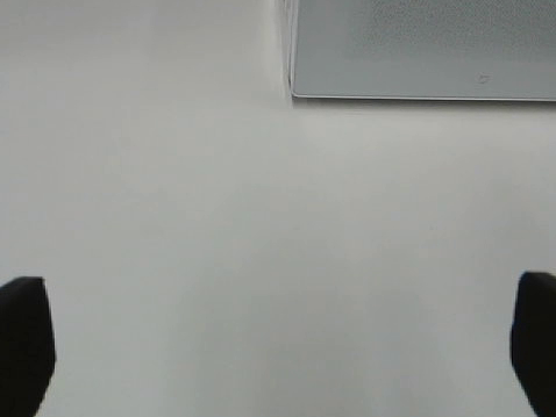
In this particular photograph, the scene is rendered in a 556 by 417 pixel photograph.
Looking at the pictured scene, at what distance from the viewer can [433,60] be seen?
47.9cm

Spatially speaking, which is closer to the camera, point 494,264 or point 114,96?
point 494,264

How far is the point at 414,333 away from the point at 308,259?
89mm

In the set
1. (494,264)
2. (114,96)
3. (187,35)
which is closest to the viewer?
(494,264)

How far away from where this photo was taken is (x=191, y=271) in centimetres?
41.7

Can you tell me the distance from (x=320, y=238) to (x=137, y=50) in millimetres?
286

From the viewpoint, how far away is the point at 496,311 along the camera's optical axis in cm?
39.9

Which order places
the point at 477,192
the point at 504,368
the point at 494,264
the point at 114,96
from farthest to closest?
the point at 114,96, the point at 477,192, the point at 494,264, the point at 504,368

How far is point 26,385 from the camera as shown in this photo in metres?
0.112

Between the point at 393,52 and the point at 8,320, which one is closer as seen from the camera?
the point at 8,320

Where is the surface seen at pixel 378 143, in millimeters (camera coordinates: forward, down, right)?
(496, -57, 88)

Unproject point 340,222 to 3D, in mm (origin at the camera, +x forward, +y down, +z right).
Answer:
(445, 11, 48)

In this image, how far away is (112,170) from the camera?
474mm

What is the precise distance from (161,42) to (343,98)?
0.657 feet

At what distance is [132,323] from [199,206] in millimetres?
105

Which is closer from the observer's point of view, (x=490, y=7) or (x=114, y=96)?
(x=490, y=7)

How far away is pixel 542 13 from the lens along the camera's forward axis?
44.2 cm

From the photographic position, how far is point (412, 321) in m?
0.395

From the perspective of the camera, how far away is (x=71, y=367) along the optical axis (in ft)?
1.224

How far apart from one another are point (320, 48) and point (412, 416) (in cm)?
28.2

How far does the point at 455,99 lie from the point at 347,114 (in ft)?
0.321

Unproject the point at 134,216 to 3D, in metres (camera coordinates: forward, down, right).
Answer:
(0.446, 0.006, -0.110)

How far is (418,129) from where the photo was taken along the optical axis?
19.91 inches
